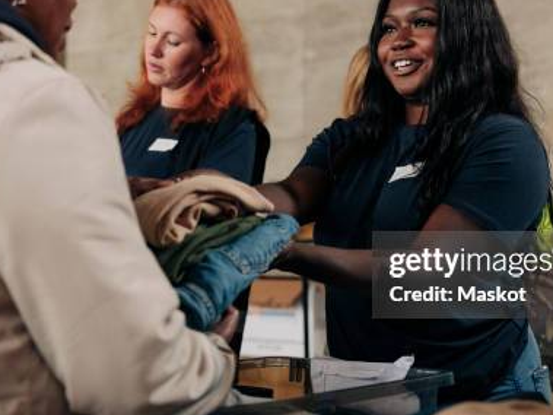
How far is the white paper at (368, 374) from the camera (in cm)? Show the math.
Opposite edges: (309, 369), (412, 367)
Real size ≈ 13.6 cm
Size in the image = √((412 − 309)² + (369 − 367)²) = 103 px
Focal length ≈ 820 px
Distance = focal length × real size / size in the image = 820 × 13.6 / 103 = 108.3 cm
